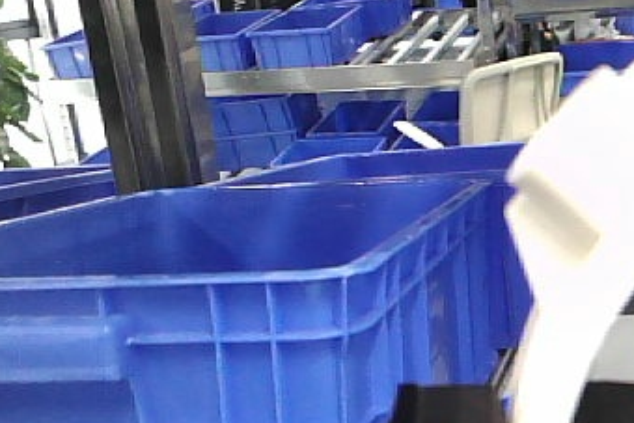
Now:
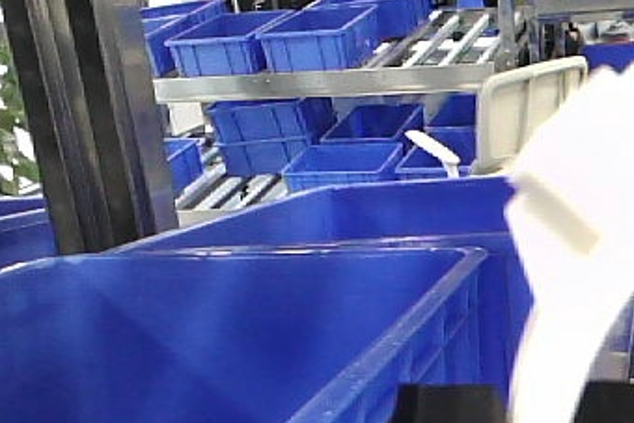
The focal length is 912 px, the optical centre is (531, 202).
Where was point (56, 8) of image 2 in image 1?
[124, 0]
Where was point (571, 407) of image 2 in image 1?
on the gripper
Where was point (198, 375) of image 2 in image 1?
hidden
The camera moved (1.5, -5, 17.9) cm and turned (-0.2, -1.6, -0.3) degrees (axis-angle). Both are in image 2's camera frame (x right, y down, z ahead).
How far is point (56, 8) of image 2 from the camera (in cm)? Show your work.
In image 1: (124, 0)
Lens distortion: small
With the camera's turn undone = (124, 0) rotated by (0.2, 1.6, 0.3) degrees = (155, -3)
Parallax in x = 155 - 56 = 99 px
Pixels from centre = 155 - 531 = -376 px
Depth = (focal length * move right - pixels from centre * move ahead) / parallax = (912 * 1.5 - (-376) * 17.9) / 99 = (1368 - (-6730.4)) / 99 = 8098.4 / 99 = 81.8 cm
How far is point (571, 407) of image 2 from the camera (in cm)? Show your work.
In image 1: it moves with the camera, so can't triangulate
Estimated depth: about 10.2 cm
